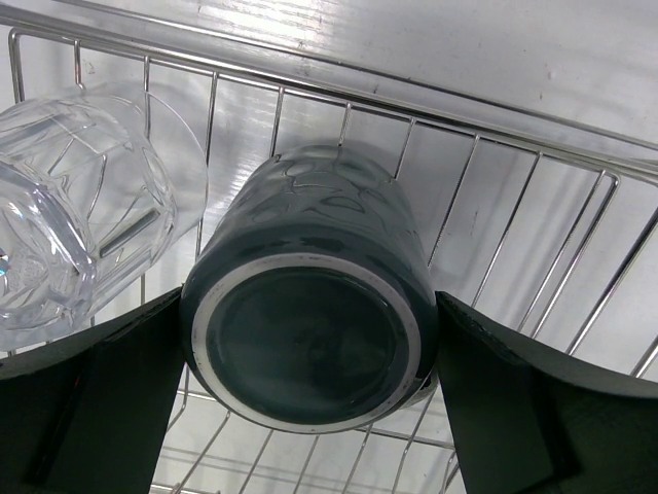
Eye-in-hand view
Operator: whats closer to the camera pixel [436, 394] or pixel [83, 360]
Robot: Pixel [83, 360]
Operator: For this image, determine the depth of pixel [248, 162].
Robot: 0.216 m
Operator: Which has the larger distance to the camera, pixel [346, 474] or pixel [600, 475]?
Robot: Pixel [346, 474]
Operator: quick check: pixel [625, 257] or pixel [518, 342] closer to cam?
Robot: Pixel [518, 342]
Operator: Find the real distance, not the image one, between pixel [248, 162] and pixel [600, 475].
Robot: 0.194 m
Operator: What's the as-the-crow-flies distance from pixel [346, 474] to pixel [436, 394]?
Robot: 0.112 m
